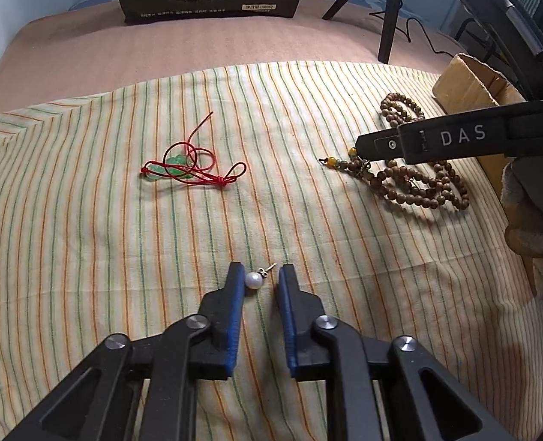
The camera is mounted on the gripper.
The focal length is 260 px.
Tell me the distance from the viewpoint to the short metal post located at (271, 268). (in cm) About 12.8 cm.
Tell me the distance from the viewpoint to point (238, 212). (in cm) About 13.7 cm.
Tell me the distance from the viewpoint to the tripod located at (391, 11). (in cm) About 22.4 cm.
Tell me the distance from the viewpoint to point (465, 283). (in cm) About 14.0 cm.
